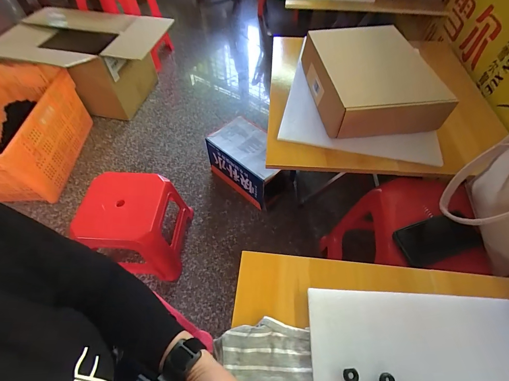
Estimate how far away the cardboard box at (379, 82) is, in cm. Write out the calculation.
Edge pixels: (311, 94), (454, 94)
Actual size ≈ 37.6 cm
Apparent size = 454 - 311 = 143 px
Focal length ≈ 260 px
Distance = focal length · actual size / apparent size = 260 · 37.6 / 143 = 68.4 cm
